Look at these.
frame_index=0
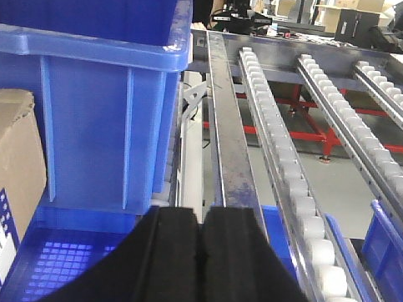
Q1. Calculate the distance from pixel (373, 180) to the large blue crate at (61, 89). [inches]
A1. 17.9 inches.

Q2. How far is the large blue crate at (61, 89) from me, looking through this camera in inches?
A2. 12.4 inches.

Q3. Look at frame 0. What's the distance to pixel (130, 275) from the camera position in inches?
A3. 3.3 inches.

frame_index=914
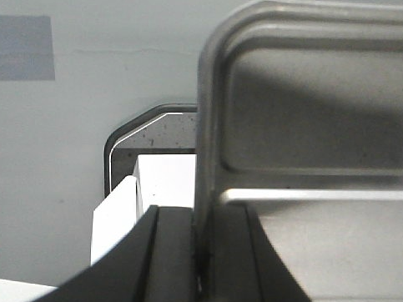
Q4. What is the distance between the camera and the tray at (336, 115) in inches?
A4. 5.3 inches.

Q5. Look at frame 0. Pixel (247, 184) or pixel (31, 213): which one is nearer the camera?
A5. Pixel (31, 213).

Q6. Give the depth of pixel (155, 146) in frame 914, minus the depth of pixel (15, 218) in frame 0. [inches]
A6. 27.6 inches.

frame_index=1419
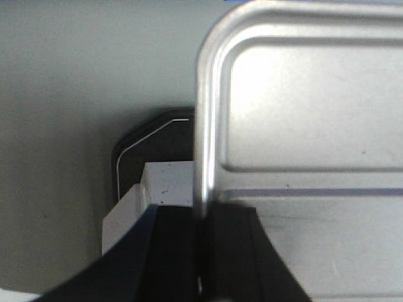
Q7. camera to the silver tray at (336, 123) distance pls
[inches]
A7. 4.8 inches.

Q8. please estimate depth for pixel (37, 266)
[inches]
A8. 44.2 inches.

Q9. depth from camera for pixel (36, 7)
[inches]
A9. 41.7 inches.

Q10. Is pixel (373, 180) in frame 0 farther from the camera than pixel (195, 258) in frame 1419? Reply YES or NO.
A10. YES.

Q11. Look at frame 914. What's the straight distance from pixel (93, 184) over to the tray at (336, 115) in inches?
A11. 34.4 inches.

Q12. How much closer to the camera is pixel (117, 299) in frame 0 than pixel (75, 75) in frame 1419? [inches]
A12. 31.4 inches.

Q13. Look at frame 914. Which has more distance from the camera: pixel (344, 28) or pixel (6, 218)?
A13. Pixel (6, 218).

